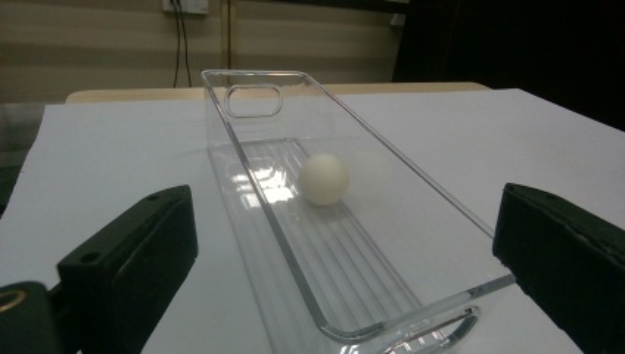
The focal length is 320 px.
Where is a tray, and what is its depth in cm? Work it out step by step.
Position in the image: (376, 272)
Endpoints: (237, 238), (430, 177)
Size in the image = √((430 - 237)² + (238 - 177)²) = 202 px
True size ≈ 13.5 cm
Depth = focal length × true size / size in the image = 320 × 13.5 / 202 = 21.4 cm
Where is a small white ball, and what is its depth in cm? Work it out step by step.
Position in the image: (325, 176)
Endpoints: (298, 180), (348, 180)
Size in the image = 348 - 298 = 50 px
True size ≈ 4.1 cm
Depth = focal length × true size / size in the image = 320 × 4.1 / 50 = 26.2 cm
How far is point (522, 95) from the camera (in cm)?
62.3
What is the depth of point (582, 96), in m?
0.899
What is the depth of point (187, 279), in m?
0.195
